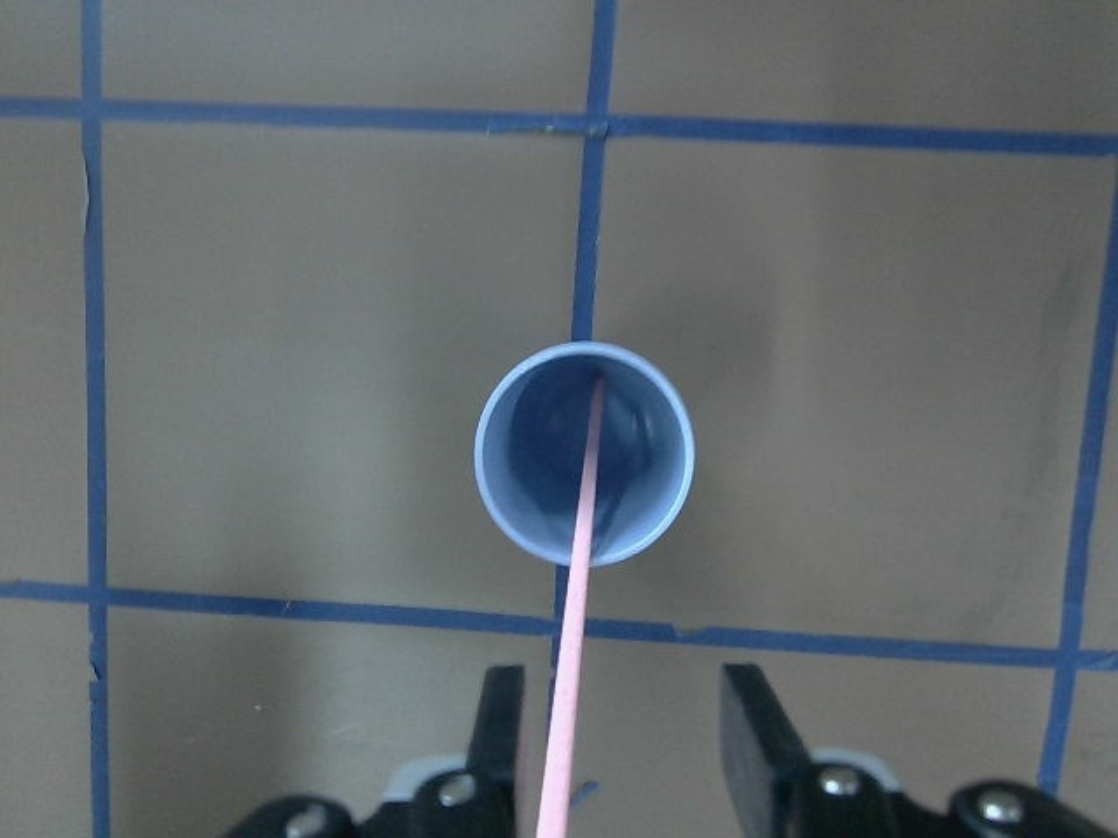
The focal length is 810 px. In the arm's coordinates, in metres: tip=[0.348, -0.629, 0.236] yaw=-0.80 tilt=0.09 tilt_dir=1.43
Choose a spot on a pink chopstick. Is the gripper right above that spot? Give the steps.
Pink chopstick: pixel (586, 508)
Spot straight below the gripper: (618, 563)
Error right in the image ≈ -0.012 m
Error up in the image ≈ 0.016 m
Image right, in the arm's axes = (cos(yaw), sin(yaw)) = (cos(-0.80), sin(-0.80)) = (0.697, -0.717)
Image up, in the arm's axes = (-sin(yaw), cos(yaw)) = (0.717, 0.697)
Move = error right · image right + error up · image up = -0.012 · (0.697, -0.717) + 0.016 · (0.717, 0.697) = (0.003, 0.020) m
Goal = tip + move = (0.348, -0.629) + (0.003, 0.020) = (0.351, -0.609) m
Distance to move = √(0.003² + 0.020²) = 0.02022 m
Lined up (within 0.02 m)? 0.02022 ≥ 0.02, so no
